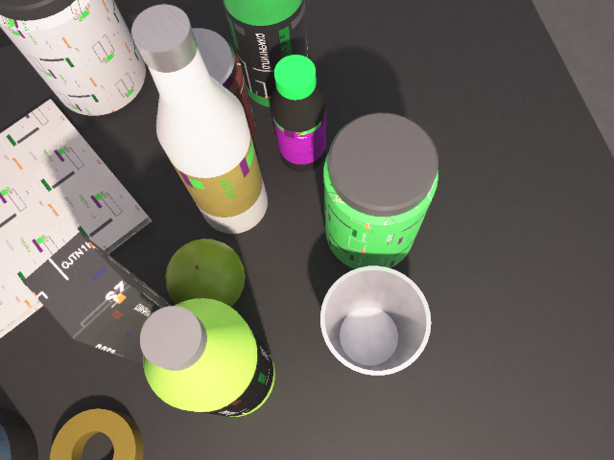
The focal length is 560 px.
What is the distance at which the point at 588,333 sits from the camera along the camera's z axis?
451 mm

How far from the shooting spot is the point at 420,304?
393mm

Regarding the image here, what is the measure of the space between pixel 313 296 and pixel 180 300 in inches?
4.34

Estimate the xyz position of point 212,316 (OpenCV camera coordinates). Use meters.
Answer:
(-0.052, 0.048, 0.309)

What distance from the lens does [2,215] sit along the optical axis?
1.627ft

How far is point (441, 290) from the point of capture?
18.43 inches

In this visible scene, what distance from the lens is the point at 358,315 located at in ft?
1.509

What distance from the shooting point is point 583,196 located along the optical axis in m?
0.491

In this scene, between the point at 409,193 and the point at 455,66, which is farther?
the point at 455,66

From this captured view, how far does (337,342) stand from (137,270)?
186 mm

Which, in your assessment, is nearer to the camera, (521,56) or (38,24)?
(38,24)

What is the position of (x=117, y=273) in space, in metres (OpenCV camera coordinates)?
(-0.101, 0.023, 0.299)

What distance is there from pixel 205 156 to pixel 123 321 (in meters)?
0.114

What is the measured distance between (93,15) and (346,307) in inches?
11.94

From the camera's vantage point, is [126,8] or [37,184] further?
[126,8]

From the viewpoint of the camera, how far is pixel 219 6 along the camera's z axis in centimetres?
57.9

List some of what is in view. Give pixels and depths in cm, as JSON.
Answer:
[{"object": "bottle", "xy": [298, 114], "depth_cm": 42.5}, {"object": "box", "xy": [95, 297], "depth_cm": 29.5}, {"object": "jar", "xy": [378, 189], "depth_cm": 35.1}, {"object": "cup", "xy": [375, 320], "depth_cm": 45.8}]

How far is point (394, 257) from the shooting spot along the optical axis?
44.3 cm
